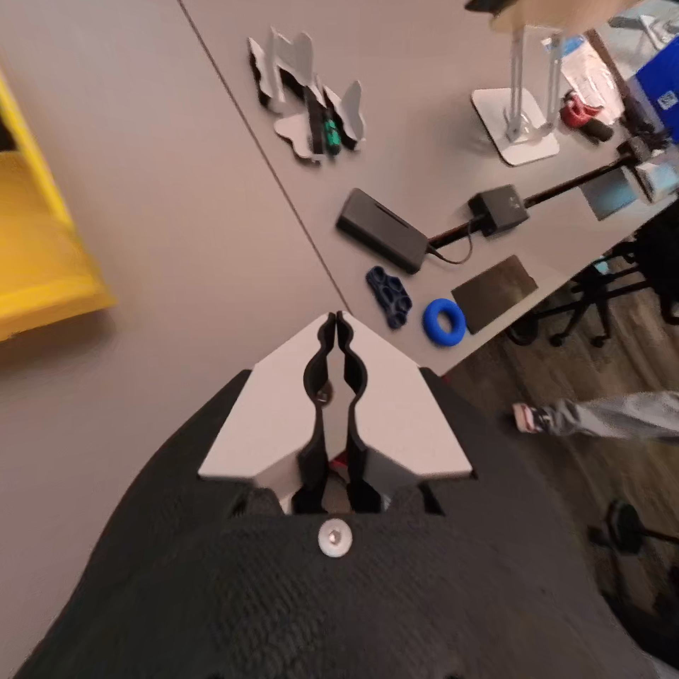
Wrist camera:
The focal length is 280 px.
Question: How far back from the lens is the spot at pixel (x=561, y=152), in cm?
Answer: Depth: 65.8 cm.

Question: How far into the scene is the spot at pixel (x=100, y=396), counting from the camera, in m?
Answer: Its depth is about 0.217 m.

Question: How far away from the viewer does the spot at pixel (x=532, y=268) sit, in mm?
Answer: It's about 519 mm away.

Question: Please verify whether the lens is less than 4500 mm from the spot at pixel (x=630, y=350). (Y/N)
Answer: Y.

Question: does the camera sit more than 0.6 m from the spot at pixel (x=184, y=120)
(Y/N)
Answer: N.

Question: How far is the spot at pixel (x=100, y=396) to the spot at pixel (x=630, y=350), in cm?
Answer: Somewhere around 261.1 cm.

